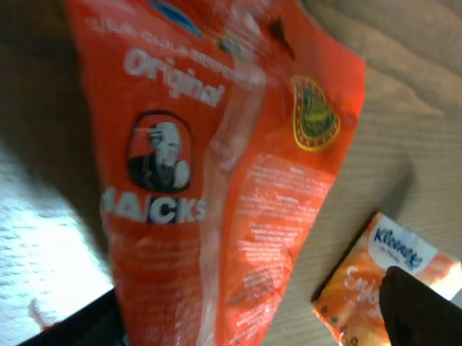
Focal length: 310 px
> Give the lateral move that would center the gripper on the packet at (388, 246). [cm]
right by 6.8 cm
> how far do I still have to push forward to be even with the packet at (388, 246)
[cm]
7.1 cm
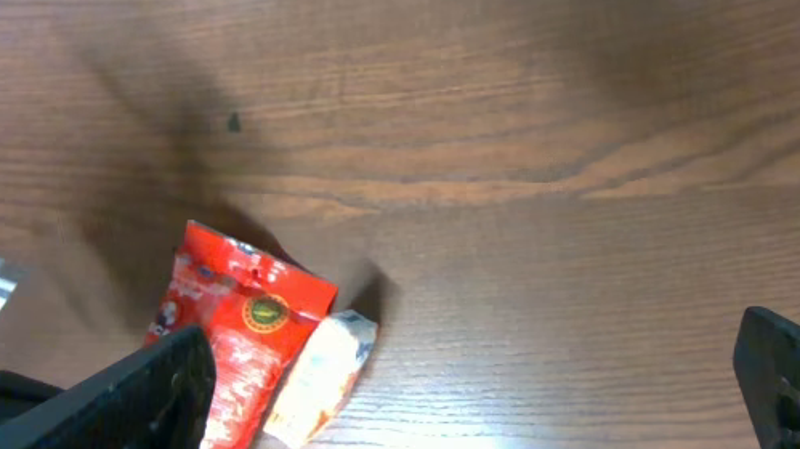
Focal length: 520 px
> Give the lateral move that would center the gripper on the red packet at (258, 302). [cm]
left by 13.5 cm
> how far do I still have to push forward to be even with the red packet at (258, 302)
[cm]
20.3 cm
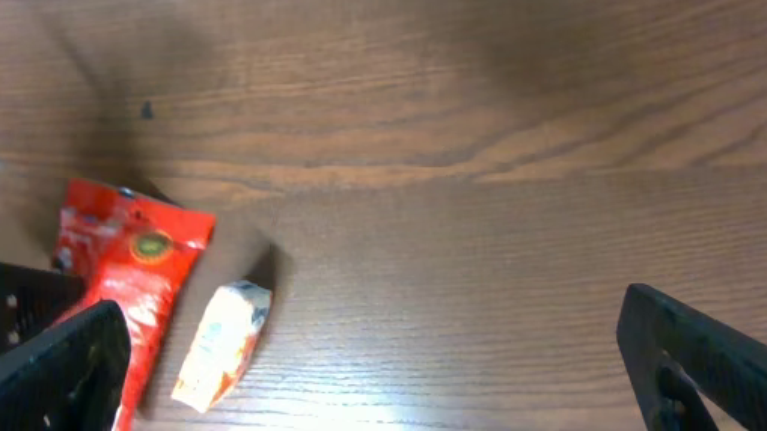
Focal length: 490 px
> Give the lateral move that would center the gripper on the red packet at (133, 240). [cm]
left by 16.9 cm
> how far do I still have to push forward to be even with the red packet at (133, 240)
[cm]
22.7 cm
